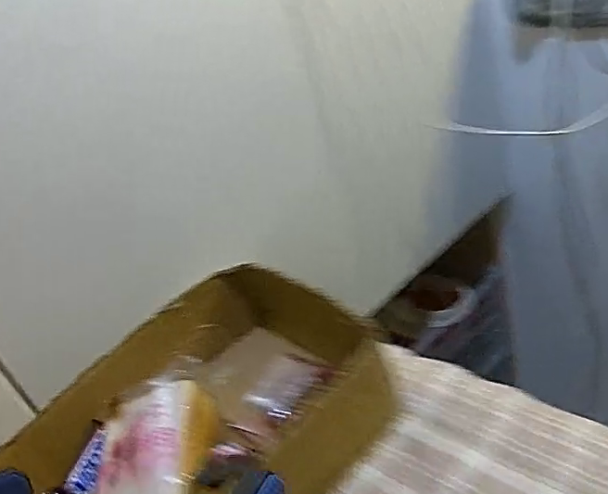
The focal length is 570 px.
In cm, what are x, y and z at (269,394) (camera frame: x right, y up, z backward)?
(-2.2, -8.5, -33.1)

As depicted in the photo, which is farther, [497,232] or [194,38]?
[497,232]

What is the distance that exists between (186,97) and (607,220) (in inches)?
20.69

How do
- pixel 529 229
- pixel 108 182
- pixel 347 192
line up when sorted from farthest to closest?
pixel 529 229 → pixel 347 192 → pixel 108 182

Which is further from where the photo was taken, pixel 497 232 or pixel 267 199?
pixel 497 232

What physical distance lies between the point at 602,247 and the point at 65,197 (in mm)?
633

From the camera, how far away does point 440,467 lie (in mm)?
290

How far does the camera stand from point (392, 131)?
59.3 centimetres

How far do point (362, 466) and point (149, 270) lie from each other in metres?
0.238

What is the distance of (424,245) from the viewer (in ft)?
2.196

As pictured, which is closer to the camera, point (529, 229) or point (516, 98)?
point (516, 98)

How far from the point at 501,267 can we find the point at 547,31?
0.383 meters

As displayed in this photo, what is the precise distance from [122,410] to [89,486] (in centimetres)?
5.6

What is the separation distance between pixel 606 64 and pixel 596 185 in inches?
6.47

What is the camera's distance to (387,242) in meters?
0.628

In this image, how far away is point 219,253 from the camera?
49.3cm

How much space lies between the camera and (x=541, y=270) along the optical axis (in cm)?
78.4

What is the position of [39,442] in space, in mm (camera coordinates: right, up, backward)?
(-194, -124, -355)

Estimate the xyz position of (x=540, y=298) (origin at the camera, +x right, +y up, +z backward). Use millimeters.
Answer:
(360, -76, -816)

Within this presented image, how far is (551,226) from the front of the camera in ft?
2.393

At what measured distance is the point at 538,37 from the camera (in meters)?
0.599

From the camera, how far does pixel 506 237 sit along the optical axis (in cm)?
80.7

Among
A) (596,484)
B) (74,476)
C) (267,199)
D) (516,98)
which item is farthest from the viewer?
(516,98)
